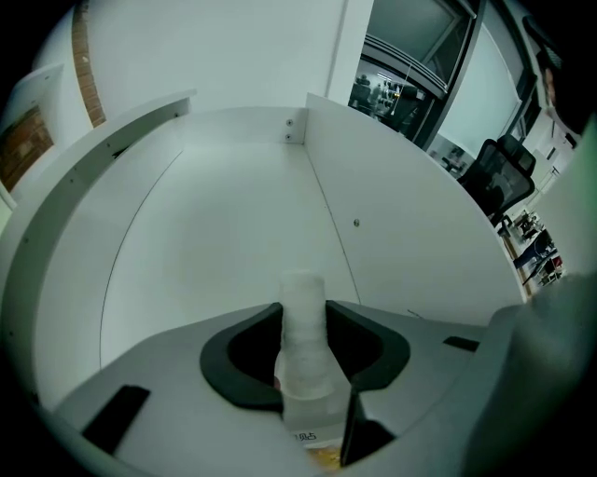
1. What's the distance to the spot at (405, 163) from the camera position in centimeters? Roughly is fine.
approx. 7 centimetres
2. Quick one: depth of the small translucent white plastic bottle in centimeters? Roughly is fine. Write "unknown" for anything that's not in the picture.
approx. 8 centimetres
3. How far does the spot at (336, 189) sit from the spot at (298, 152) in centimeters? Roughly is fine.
approx. 15 centimetres
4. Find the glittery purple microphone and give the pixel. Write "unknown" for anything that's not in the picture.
unknown
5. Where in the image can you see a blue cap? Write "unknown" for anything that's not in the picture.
unknown
